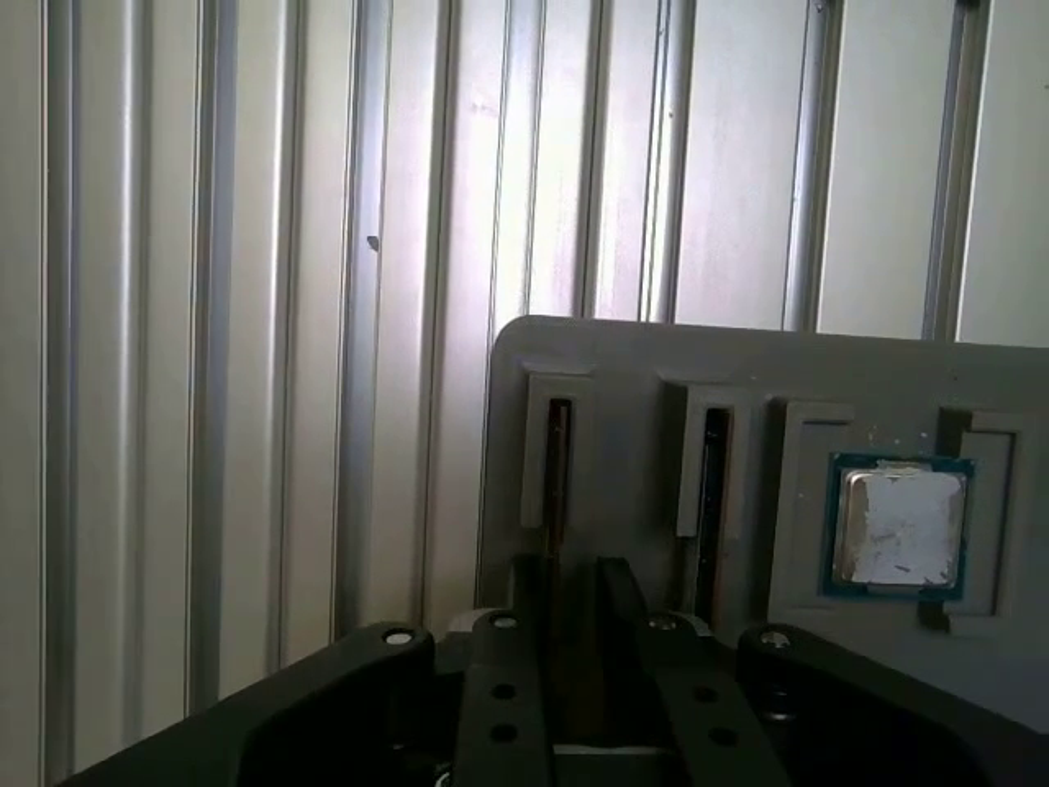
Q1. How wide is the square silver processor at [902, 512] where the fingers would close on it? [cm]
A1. 3.1 cm

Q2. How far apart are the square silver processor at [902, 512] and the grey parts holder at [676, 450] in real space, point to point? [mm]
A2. 58 mm

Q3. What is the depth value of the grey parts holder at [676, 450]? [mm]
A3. 160 mm

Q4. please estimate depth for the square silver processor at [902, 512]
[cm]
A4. 15.9 cm

